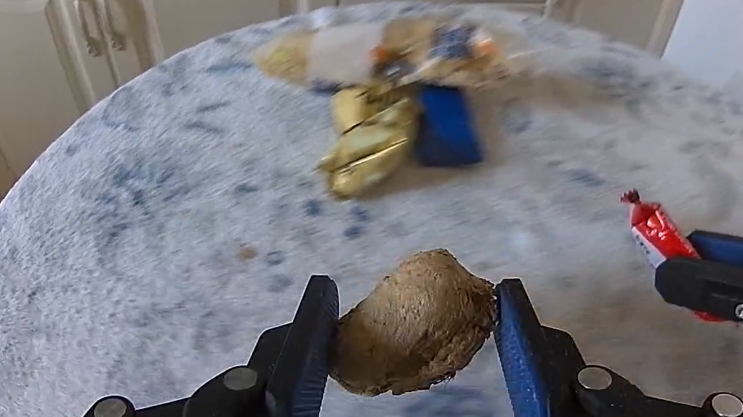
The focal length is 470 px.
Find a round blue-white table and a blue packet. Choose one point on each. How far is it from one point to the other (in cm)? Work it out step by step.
Round blue-white table: at (153, 249), depth ≈ 18.1 cm
Blue packet: at (449, 131), depth ≈ 23.5 cm
Gap in the image plane ≈ 14.4 cm
Depth gap = 23.5 - 18.1 = 5.4 cm
Straight-line distance = sqrt(gap in the image plane^2 + depth gap^2) = sqrt(14.4^2 + 5.4^2) = 15.4 cm
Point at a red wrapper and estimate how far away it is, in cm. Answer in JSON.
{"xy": [652, 231], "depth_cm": 16.0}
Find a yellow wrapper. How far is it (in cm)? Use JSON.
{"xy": [371, 153], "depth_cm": 20.6}
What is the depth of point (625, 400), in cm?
6.8
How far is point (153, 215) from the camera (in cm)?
19.5
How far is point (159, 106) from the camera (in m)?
0.252
